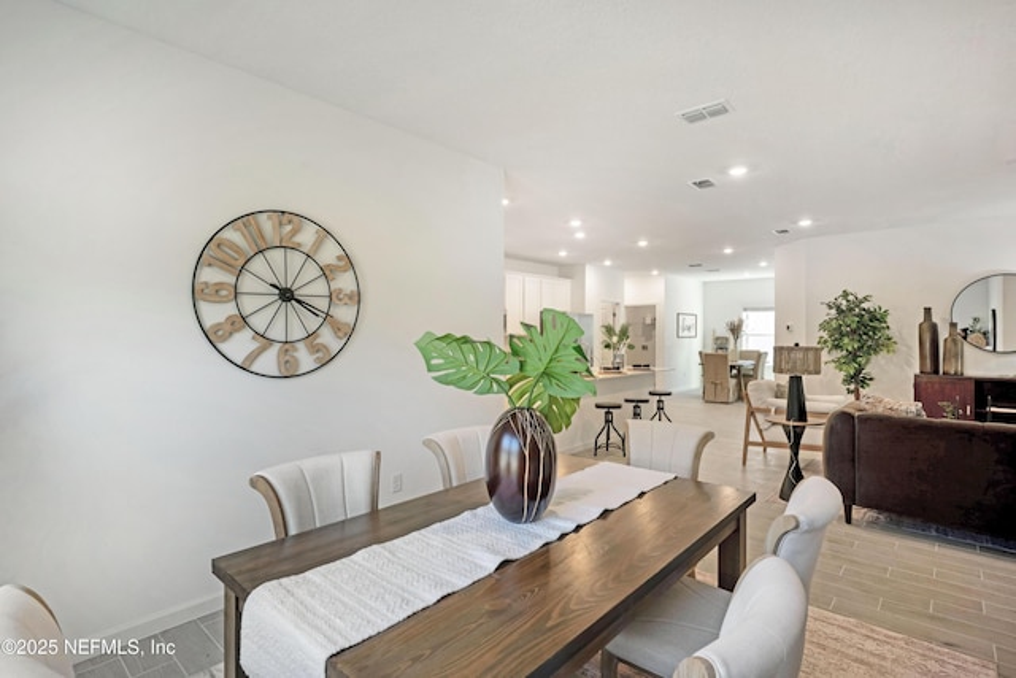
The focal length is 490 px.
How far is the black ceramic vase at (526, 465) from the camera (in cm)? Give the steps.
Edges: (521, 407), (521, 523)
True size ≈ 37.5 cm
Size in the image = 523 - 407 = 116 px
Distance from the camera = focal length * true size / size in the image = 490 * 37.5 / 116 = 158.4 cm
